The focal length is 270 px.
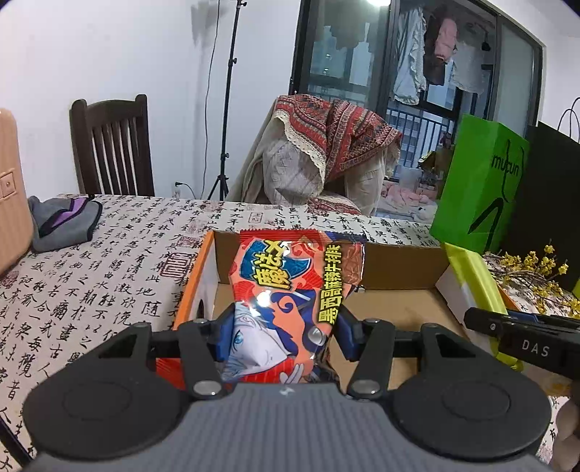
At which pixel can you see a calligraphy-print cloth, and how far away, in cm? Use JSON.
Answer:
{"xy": [109, 272], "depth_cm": 29.9}

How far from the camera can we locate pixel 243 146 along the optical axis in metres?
1.58

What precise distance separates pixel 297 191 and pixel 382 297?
668mm

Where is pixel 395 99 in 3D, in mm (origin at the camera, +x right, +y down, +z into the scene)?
(993, -1305, 2107)

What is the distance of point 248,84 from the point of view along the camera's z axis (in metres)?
1.41

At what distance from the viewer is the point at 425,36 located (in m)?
1.77

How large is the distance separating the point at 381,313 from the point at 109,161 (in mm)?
850

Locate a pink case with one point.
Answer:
(11, 189)

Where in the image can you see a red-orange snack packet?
(290, 283)

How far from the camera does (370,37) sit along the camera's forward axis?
1470mm

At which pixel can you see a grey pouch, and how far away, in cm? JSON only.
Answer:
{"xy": [62, 222], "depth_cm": 35.3}

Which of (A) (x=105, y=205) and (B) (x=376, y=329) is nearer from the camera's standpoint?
(B) (x=376, y=329)

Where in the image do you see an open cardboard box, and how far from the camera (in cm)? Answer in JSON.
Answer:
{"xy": [399, 261], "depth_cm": 32.2}

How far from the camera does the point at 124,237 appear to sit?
1.227 feet

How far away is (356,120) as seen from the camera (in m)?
0.92

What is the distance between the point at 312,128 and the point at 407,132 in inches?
116.40

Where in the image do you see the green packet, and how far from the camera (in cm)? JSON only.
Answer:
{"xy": [471, 276], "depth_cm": 20.1}

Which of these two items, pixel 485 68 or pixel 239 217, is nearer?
pixel 239 217

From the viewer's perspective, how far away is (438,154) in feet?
9.77

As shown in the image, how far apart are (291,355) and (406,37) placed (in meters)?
2.75

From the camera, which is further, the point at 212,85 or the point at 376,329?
the point at 212,85

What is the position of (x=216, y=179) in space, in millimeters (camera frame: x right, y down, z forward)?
(-436, -384, 1607)

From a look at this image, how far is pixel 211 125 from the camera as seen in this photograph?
146.0 cm
